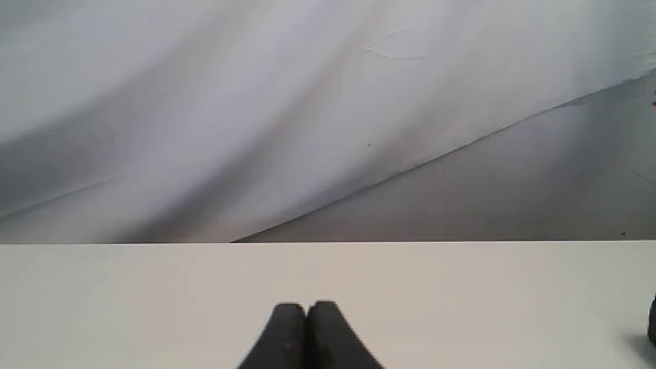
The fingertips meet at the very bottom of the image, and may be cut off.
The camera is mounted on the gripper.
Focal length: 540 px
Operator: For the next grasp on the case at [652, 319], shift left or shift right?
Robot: right
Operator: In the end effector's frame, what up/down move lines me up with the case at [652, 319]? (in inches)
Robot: down by 6.3in
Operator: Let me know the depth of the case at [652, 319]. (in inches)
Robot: 17.5in
